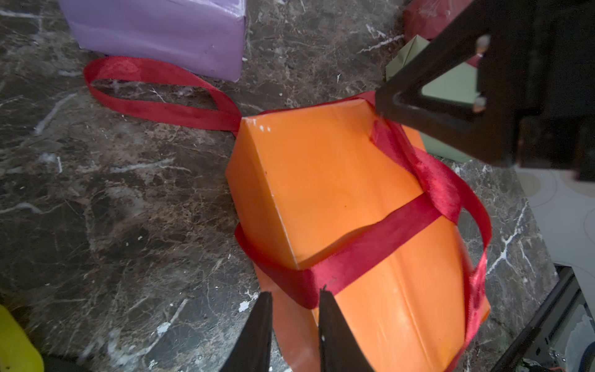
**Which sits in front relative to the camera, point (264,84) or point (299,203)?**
point (299,203)

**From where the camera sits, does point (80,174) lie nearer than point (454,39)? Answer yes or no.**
No.

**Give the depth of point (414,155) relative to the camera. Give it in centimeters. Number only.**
14.9

